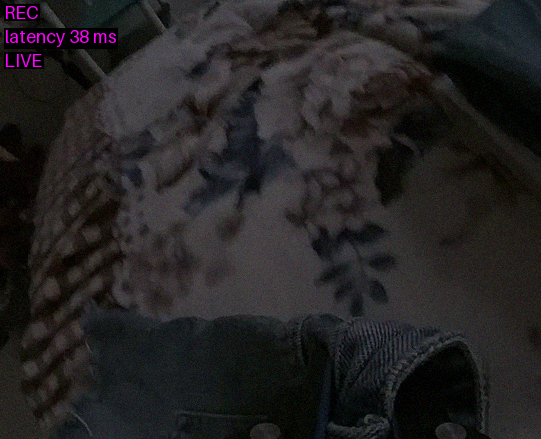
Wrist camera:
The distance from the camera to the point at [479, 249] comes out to 229 millimetres.
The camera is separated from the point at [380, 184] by 285 millimetres.
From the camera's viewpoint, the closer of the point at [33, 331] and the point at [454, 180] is the point at [454, 180].
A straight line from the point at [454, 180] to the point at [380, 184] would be 55 millimetres long.
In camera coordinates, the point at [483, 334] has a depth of 203 millimetres.
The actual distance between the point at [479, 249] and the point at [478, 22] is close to 153 millimetres.
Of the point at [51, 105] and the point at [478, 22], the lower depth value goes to the point at [478, 22].
